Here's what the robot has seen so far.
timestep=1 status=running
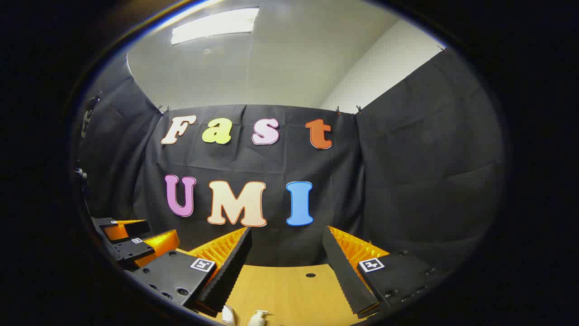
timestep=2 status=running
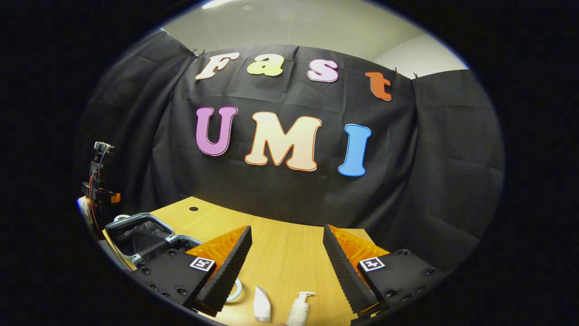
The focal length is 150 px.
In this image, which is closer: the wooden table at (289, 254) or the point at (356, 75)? The wooden table at (289, 254)
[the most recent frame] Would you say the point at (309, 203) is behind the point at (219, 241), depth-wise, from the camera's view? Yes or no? Yes
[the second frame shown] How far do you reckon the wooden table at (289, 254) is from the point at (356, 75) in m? Roughly 1.20 m
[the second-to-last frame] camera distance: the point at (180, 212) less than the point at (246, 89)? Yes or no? Yes
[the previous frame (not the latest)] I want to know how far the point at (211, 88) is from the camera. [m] Roughly 2.28 m
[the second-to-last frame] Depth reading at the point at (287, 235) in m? Roughly 0.80 m
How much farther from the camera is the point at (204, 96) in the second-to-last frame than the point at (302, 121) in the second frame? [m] 1.73 m
